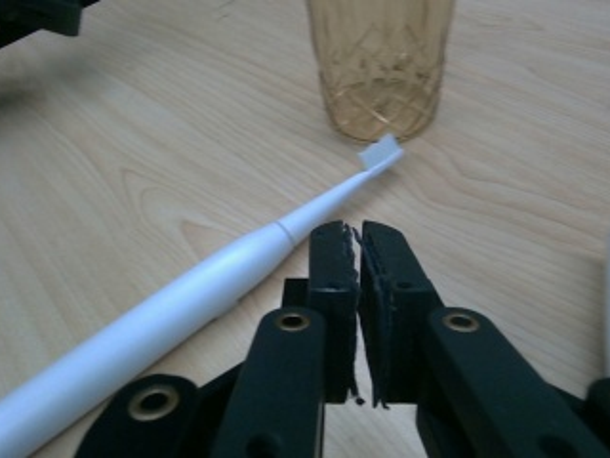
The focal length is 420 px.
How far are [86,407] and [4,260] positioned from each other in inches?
4.84

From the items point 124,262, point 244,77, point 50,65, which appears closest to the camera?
point 124,262

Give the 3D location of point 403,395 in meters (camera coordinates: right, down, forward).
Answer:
(0.019, 0.032, 0.078)

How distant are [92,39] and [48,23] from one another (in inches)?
4.03

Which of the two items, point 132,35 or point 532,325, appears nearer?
point 532,325

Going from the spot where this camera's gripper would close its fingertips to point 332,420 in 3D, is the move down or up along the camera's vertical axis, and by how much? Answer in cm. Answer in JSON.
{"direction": "down", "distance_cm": 6.6}

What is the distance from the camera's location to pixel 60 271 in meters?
0.230

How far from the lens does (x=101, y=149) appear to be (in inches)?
11.48

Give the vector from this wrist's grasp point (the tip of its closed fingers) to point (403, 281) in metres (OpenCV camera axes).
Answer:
(0.007, 0.002, -0.033)

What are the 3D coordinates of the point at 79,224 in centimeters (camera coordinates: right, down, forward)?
(-13.5, -0.3, 25.0)

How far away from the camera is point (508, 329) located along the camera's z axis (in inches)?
6.70

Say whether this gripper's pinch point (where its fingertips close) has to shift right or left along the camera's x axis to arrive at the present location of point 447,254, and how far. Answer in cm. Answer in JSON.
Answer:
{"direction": "right", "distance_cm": 5.6}

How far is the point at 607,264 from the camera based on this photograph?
160 millimetres

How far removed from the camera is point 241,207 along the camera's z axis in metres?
0.237

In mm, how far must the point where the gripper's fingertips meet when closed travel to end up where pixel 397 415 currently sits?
81

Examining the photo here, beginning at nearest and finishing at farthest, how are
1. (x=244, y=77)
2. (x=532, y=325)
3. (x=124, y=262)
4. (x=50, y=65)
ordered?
(x=532, y=325) < (x=124, y=262) < (x=244, y=77) < (x=50, y=65)

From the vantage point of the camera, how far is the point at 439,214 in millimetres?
211

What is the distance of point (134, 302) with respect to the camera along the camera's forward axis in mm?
210

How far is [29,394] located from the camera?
0.537ft

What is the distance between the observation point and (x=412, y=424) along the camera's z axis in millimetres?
154

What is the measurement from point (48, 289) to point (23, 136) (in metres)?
0.158

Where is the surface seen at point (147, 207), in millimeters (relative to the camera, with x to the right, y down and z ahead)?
(-94, -13, 249)

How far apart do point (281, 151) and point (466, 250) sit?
0.127 metres

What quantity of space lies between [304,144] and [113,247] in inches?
5.01

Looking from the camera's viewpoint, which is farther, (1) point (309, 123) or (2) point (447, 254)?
(1) point (309, 123)

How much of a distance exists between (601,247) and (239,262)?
0.167 metres

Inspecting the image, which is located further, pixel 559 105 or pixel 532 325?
pixel 559 105
